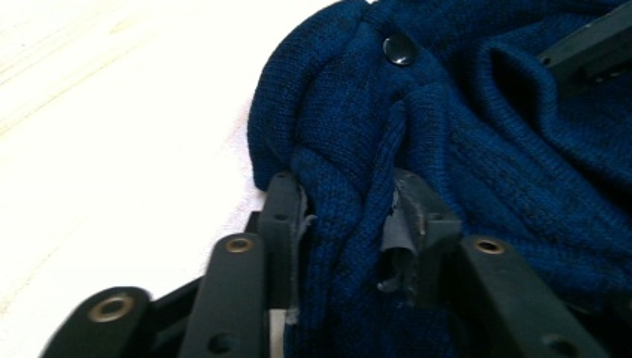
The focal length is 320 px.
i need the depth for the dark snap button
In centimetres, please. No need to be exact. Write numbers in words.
Ten centimetres
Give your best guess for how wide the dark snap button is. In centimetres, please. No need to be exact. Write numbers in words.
One centimetre
